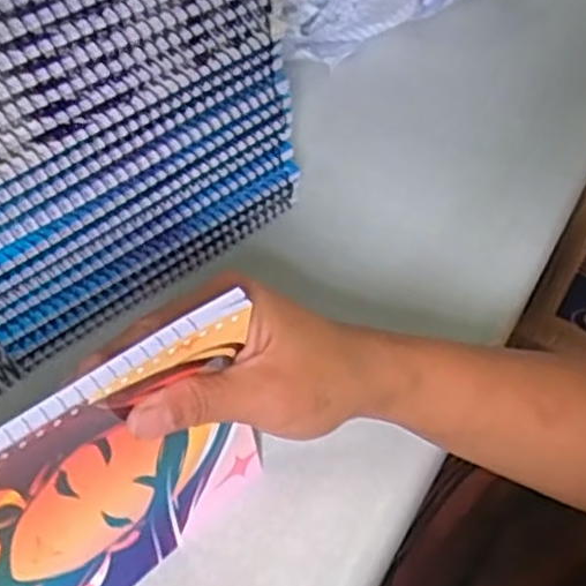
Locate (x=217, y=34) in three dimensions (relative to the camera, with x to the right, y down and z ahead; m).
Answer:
(-0.037, -0.125, 0.370)

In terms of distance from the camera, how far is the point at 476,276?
18.37 inches

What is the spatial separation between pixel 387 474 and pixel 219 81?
21.0 cm

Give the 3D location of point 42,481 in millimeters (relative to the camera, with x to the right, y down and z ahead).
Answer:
(-89, 67, 278)

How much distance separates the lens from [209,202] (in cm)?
43.7

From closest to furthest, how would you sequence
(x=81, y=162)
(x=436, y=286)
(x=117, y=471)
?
(x=117, y=471), (x=81, y=162), (x=436, y=286)

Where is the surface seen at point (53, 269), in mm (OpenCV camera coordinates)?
(-122, -12, 390)

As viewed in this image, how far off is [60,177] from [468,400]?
20.9cm

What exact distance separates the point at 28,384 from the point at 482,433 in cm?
23.3

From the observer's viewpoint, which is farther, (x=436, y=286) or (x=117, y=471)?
(x=436, y=286)

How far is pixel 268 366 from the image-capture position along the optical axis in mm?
302

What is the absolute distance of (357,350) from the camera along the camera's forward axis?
12.76 inches

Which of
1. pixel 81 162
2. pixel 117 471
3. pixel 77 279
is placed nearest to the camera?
pixel 117 471

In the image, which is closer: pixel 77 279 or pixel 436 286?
pixel 77 279

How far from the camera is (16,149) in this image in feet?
1.09

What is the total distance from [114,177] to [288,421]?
0.16 meters

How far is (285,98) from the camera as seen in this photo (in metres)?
0.43

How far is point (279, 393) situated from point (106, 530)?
9.4 cm

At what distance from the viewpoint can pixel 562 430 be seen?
34.8 centimetres

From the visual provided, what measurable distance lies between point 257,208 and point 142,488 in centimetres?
19.5

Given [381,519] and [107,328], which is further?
[107,328]

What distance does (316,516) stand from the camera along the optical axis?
0.38m

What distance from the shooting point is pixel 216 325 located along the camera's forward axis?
0.27 m
